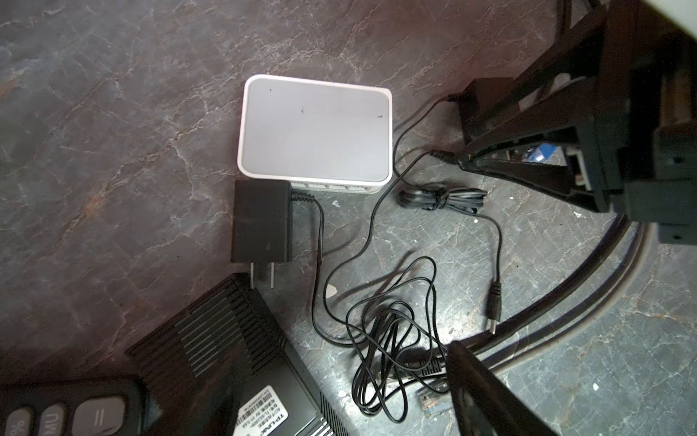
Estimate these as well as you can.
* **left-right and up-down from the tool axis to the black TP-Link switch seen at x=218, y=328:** Left 7.1 centimeters, then down 2.8 centimeters
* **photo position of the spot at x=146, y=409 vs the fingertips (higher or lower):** Lower
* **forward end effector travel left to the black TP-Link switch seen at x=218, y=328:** 3.7 centimeters
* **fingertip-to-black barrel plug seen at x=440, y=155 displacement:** Right 7.9 centimeters, then up 4.0 centimeters, then forward 13.7 centimeters
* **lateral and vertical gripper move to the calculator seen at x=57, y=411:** Left 15.3 centimeters, then down 5.8 centimeters
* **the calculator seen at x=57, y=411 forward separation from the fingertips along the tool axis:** 1.4 centimeters
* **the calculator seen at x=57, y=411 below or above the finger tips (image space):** Below
